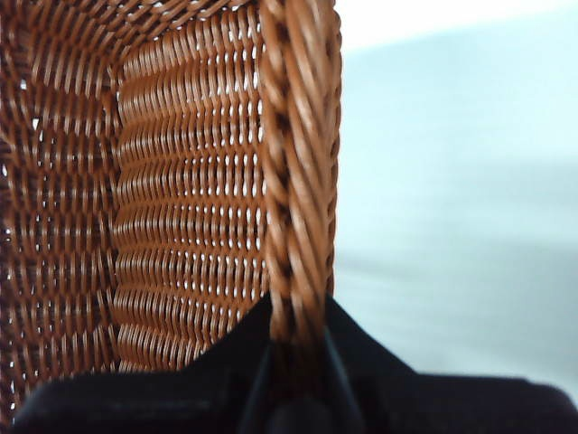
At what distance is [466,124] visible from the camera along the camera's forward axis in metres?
0.280

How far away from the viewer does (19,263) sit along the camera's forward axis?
221 mm

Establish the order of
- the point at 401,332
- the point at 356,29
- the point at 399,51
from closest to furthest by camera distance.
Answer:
1. the point at 401,332
2. the point at 399,51
3. the point at 356,29

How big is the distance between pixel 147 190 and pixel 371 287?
15.8cm

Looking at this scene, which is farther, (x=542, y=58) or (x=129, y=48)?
(x=542, y=58)

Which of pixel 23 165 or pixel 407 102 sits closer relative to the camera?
pixel 23 165

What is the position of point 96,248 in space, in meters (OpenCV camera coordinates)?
(-0.119, 0.019, 0.244)

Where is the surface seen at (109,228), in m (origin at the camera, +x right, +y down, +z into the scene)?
(-0.113, 0.007, 0.247)

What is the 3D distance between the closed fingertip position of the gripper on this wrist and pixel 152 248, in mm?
119

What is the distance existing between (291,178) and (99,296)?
195mm

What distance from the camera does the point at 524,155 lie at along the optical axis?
0.836ft

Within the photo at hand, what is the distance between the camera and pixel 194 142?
20.5cm

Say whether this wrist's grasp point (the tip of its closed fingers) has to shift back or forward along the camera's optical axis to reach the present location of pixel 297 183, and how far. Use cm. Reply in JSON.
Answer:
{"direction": "back", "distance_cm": 3.7}

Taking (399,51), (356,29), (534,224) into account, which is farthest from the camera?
(356,29)

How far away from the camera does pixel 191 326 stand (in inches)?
8.00

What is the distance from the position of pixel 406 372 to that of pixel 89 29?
23.5cm

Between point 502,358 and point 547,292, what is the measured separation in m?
0.045

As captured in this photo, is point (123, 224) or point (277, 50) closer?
point (277, 50)

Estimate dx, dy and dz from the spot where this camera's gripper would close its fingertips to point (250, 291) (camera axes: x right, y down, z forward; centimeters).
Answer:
(-2.0, 0.8, 4.9)

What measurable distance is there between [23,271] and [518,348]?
0.900ft

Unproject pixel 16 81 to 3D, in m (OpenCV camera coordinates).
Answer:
(-0.149, -0.071, 0.217)

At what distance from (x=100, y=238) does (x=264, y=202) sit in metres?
0.124

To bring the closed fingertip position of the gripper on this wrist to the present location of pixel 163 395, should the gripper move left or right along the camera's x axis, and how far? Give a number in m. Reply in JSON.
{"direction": "left", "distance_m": 0.017}

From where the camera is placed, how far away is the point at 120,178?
243 millimetres

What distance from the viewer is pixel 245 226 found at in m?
0.185

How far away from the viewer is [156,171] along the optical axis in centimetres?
22.2

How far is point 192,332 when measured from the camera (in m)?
0.202
